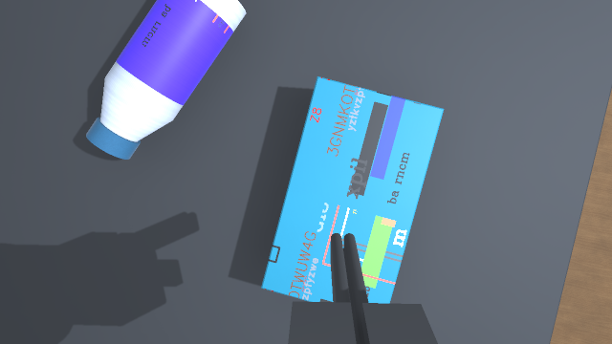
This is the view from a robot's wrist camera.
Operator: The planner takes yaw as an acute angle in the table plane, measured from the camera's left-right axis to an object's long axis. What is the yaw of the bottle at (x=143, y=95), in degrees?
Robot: 55
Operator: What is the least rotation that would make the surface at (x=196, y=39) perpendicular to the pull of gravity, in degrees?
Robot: 44
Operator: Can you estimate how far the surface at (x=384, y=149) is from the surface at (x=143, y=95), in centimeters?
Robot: 15
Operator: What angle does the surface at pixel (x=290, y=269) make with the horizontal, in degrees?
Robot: 0
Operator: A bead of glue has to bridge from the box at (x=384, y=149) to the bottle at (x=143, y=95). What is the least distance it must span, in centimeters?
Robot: 7
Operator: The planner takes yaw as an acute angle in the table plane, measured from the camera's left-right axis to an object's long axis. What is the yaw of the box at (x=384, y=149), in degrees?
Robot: 75
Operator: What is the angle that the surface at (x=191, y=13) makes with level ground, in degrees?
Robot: 19
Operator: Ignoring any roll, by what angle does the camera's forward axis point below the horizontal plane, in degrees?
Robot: 87
